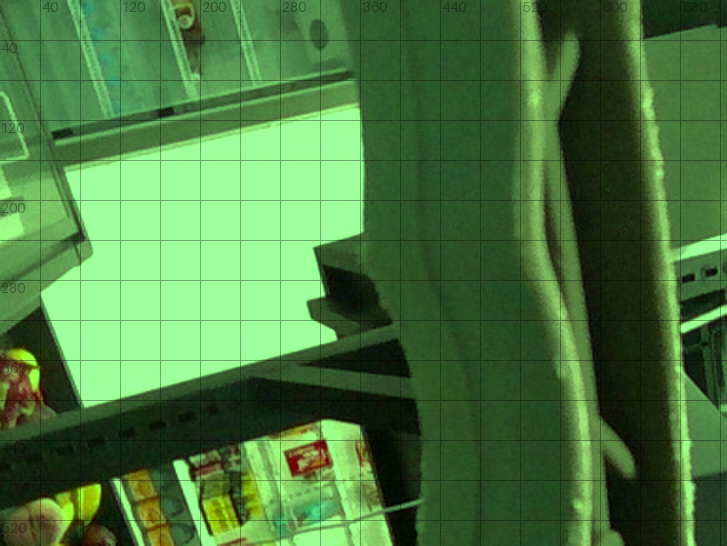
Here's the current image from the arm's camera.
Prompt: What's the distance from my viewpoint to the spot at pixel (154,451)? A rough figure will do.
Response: The distance from the camera to the spot at pixel (154,451) is 26 in.

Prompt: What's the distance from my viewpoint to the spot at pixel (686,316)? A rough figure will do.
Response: The distance from the camera to the spot at pixel (686,316) comes out to 28 in.

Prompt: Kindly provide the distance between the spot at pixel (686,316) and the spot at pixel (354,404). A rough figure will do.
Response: The vector from the spot at pixel (686,316) to the spot at pixel (354,404) has a length of 14 in.

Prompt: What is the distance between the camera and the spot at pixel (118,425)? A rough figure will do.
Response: The spot at pixel (118,425) has a depth from the camera of 26 in.

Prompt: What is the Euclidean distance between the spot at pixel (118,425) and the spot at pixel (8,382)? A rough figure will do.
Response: The straight-line distance between the spot at pixel (118,425) and the spot at pixel (8,382) is 23 in.

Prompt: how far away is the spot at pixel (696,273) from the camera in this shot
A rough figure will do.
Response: The image puts the spot at pixel (696,273) at a depth of 27 in.

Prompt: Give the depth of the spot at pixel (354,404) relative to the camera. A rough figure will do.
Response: The depth at the spot at pixel (354,404) is 22 in.

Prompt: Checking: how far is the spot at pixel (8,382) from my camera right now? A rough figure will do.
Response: The range from the camera to the spot at pixel (8,382) is 45 in.

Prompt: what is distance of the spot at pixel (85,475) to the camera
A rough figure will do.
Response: The camera sees the spot at pixel (85,475) at a depth of 26 in.

